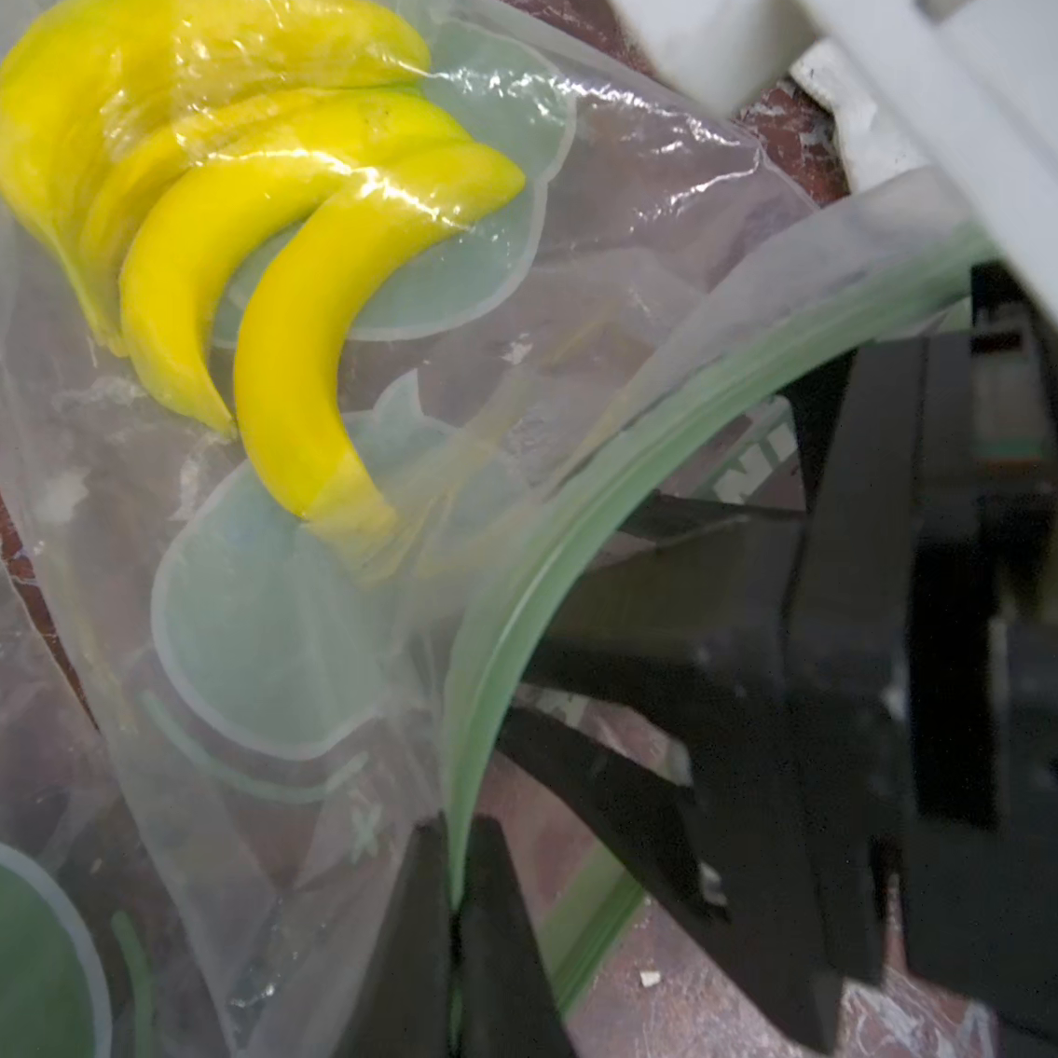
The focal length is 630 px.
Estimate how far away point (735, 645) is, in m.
0.060
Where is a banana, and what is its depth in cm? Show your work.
Position in the image: (260, 185)
Endpoints: (143, 383), (373, 92)
Apparent span = sqrt((373 - 143)**2 + (383 - 92)**2) = 371 px
Physical span ~ 12.5 cm
Depth = focal length * physical span / apparent span = 630 * 12.5 / 371 = 21.2 cm
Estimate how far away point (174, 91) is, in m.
0.204
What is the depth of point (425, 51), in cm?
23.7
